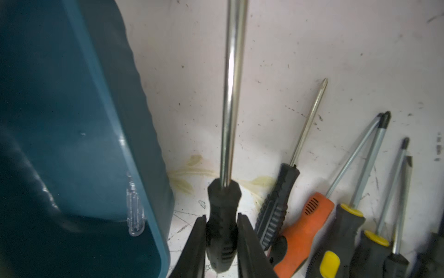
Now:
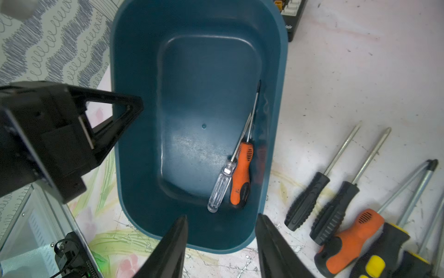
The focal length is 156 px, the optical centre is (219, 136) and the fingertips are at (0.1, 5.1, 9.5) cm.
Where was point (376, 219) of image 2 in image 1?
[323, 206]
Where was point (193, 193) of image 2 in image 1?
[108, 217]
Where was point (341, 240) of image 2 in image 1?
[287, 241]
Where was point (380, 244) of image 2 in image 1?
[333, 236]
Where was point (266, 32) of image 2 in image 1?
out of view
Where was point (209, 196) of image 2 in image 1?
[126, 217]
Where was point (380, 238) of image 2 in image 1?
[333, 227]
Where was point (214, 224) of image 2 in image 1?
[137, 253]
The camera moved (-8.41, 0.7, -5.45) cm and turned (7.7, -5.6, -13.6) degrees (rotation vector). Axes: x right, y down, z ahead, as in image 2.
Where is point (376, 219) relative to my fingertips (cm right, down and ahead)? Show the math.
Same point in image 1: (323, 206)
Lens distortion: small
Without the rotation = (323, 206) rotated by (-7.7, 5.6, 13.6) degrees = (331, 268)
Shift in y = 268 - 219 = 49 px
Pixels from centre = 268 - 136 = 132 px
Depth = (focal length · move down - pixels from centre · move ahead) / shift = (156 · 0.7 - 132 · (-5.45)) / 49 = (109.2 - (-719.4)) / 49 = 828.6 / 49 = 16.9 cm
Right of the camera ≈ 17.1 cm
Down from the camera ≈ 8.4 cm
From the fingertips = (right, down, depth) - fingertips = (17.1, 8.4, 16.9) - (0.1, 5.1, 9.5) = (17.0, 3.3, 7.4) cm
Between the fingers? no
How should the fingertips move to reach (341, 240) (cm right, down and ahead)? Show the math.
Same point in image 1: (287, 241)
Lens distortion: small
Without the rotation = (287, 241) rotated by (-7.7, 5.6, 13.6) degrees = (281, 298)
Shift in x = 281 - 341 = -60 px
Pixels from centre = 281 - 219 = 62 px
Depth = (focal length · move right - pixels from centre · move ahead) / shift = (156 · (-8.41) - 62 · (-5.45)) / (-60) = (-1311.96 - (-337.9)) / (-60) = -974.06 / (-60) = 16.2 cm
Right of the camera ≈ 12.7 cm
Down from the camera ≈ 10.1 cm
From the fingertips = (right, down, depth) - fingertips = (12.7, 10.1, 16.2) - (0.1, 5.1, 9.5) = (12.6, 5.0, 6.7) cm
Between the fingers? no
